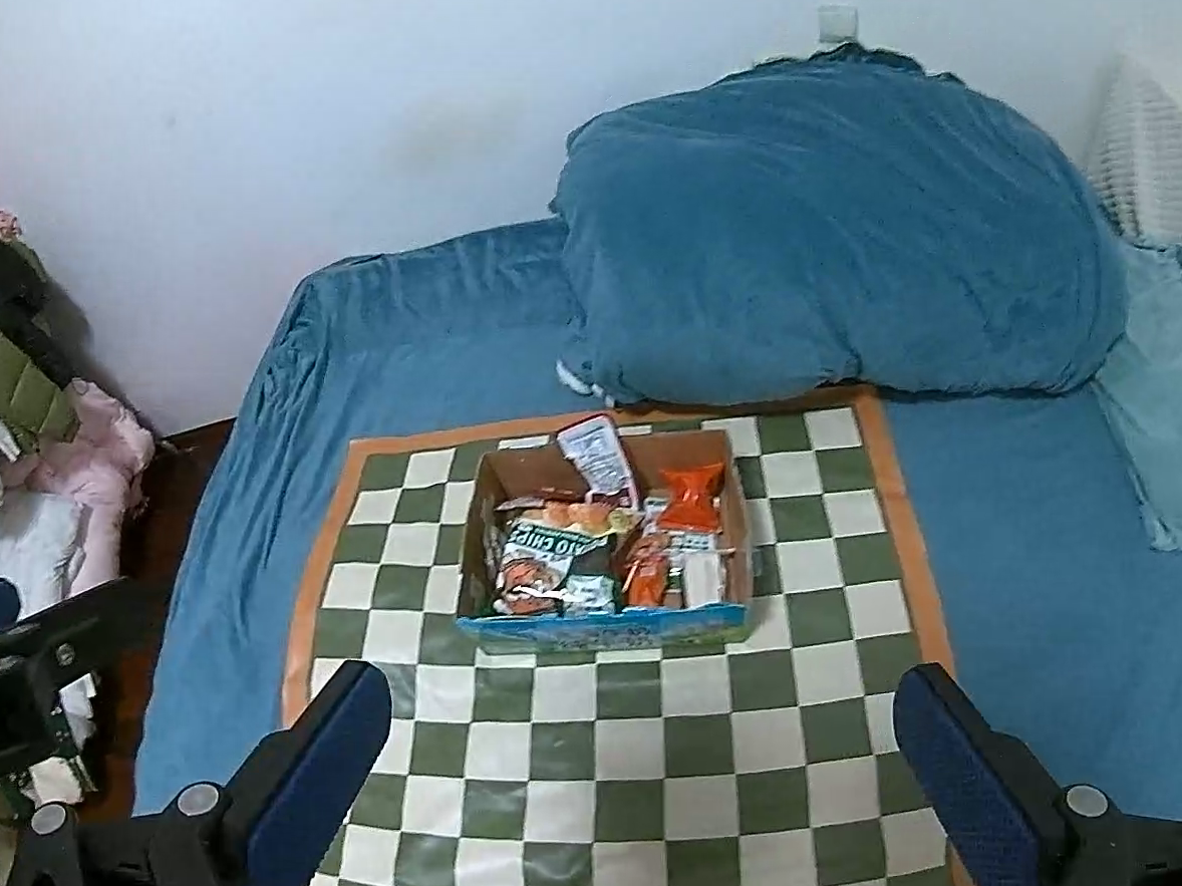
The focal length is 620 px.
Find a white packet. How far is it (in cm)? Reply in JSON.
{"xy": [600, 458], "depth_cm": 80.8}
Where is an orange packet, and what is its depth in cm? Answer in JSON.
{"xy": [692, 498], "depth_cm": 80.9}
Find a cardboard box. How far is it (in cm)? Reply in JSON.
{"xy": [741, 513], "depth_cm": 72.2}
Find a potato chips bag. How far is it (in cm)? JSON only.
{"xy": [545, 563], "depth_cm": 73.2}
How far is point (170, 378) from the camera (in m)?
1.559
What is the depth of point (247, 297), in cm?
137.5
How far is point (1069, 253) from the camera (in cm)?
73.0
